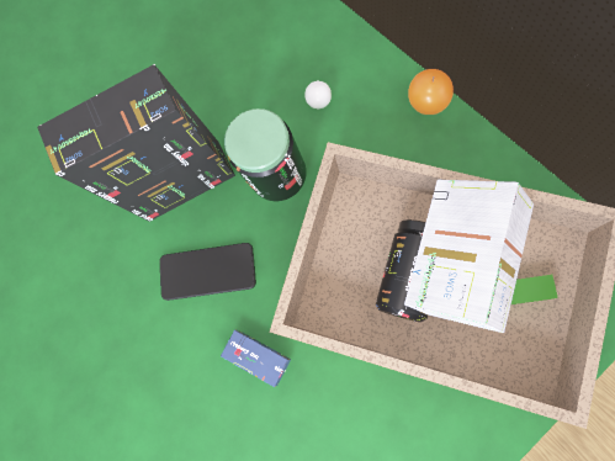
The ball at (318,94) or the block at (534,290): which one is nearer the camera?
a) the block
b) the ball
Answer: a)
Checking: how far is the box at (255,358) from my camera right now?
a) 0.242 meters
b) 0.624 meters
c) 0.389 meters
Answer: b)
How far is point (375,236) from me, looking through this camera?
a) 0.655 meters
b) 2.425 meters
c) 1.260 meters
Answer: a)
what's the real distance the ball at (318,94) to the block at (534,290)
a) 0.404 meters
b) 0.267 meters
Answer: a)
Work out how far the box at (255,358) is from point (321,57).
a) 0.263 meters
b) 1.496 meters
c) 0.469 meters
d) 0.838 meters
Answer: c)
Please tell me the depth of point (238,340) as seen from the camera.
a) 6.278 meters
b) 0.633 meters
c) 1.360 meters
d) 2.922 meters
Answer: b)
